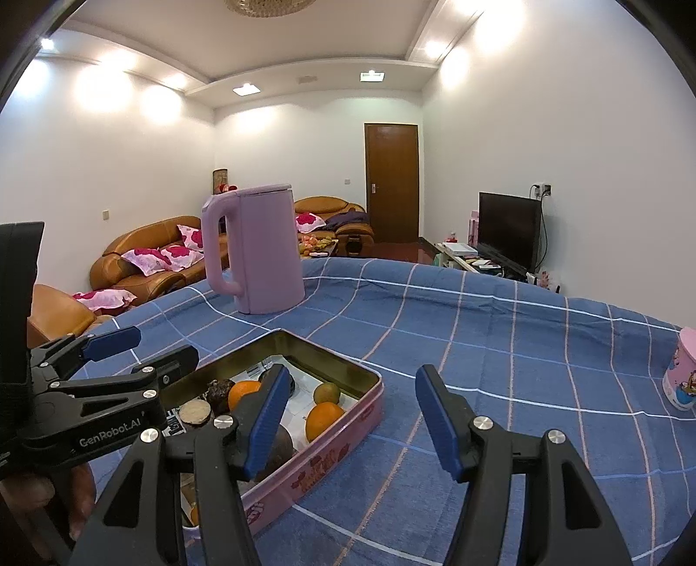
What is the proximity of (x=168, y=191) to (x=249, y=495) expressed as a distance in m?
3.845

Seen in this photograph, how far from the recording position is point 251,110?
350.2cm

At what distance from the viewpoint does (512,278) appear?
56.87 inches

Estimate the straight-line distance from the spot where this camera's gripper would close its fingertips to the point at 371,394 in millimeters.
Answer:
86

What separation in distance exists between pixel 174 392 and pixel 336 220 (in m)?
3.517

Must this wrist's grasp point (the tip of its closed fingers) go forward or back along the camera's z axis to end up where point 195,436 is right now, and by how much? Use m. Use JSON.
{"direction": "back", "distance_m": 0.062}

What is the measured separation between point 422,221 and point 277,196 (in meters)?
4.324

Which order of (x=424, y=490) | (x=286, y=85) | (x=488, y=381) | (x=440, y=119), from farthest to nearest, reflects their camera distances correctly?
(x=286, y=85) → (x=440, y=119) → (x=488, y=381) → (x=424, y=490)

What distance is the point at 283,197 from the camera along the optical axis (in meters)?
0.411

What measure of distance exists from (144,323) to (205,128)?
464.7 cm

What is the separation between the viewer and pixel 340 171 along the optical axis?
156.62 inches

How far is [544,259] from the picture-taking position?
53.67 inches

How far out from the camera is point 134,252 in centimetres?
176.2

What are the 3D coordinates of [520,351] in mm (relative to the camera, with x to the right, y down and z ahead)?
(231, 70, 307)

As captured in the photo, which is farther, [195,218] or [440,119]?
[195,218]

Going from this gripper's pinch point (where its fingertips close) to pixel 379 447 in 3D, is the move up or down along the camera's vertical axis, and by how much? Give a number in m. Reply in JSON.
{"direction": "down", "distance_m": 0.088}

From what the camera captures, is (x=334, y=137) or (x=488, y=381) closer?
(x=488, y=381)

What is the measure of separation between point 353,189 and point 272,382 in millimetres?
4396

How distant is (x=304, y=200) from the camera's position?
3.838m

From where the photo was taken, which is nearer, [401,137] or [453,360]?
[453,360]

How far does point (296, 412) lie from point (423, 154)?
4602 millimetres

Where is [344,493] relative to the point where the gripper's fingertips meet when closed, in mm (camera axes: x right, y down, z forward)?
(-6, 107, 32)

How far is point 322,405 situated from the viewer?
0.213 m

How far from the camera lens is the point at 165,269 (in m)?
1.916

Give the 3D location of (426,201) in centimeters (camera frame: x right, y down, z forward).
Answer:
(123.9, -160.6, 406.2)

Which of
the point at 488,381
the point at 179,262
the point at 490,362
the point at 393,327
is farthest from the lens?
the point at 179,262

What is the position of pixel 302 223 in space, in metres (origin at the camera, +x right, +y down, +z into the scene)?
(-0.641, -1.018, 3.440)
